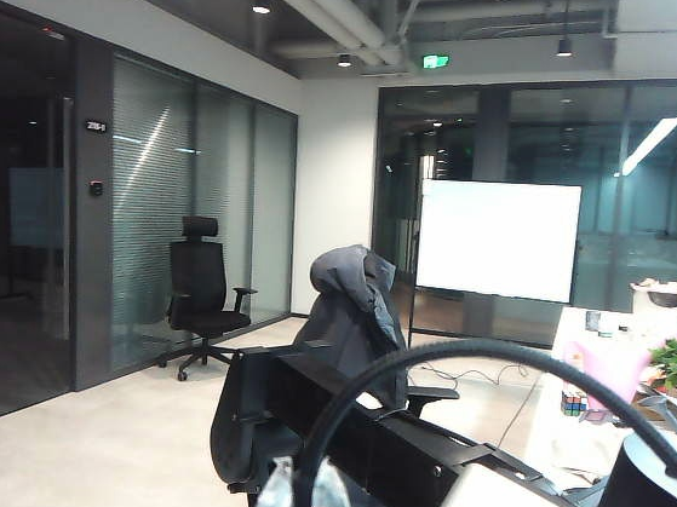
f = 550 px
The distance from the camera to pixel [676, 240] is 385 centimetres.
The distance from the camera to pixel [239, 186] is 434 centimetres.
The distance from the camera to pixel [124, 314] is 335 centimetres.
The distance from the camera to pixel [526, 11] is 389 centimetres.
